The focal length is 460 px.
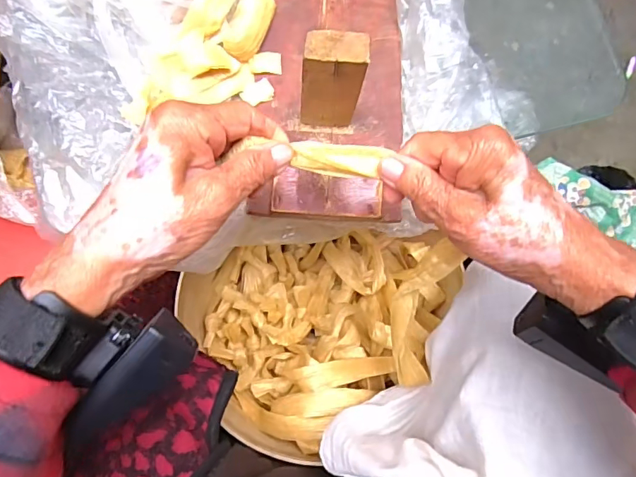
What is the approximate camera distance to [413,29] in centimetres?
36.3

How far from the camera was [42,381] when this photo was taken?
0.195 meters

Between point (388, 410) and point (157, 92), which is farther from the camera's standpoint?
point (388, 410)

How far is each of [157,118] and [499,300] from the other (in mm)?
274

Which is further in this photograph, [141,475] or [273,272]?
[273,272]

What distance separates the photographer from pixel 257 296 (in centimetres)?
53.6

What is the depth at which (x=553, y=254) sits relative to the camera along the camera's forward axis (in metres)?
0.225

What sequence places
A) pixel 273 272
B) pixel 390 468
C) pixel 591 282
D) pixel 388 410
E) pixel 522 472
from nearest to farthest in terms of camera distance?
pixel 591 282
pixel 522 472
pixel 390 468
pixel 388 410
pixel 273 272

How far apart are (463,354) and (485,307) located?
4.1cm

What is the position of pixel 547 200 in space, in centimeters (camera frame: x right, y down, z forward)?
(11.3, -1.9, 22.8)

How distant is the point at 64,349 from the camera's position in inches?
7.87

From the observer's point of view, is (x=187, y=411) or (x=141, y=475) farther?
(x=187, y=411)

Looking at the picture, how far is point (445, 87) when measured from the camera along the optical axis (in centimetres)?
35.5

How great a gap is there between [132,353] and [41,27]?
11.55 inches

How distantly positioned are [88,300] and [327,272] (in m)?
0.372

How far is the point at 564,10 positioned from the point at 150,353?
99.9 cm

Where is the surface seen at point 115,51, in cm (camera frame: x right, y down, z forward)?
(-15.7, -14.5, 35.7)

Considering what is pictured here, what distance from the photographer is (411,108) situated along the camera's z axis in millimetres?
370

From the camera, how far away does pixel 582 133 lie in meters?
0.852

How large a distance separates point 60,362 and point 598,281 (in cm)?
24.9

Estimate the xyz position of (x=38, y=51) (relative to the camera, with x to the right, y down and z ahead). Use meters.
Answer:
(-0.217, -0.145, 0.359)

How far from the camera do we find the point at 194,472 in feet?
1.124

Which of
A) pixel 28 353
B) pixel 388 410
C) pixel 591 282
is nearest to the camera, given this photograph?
pixel 28 353
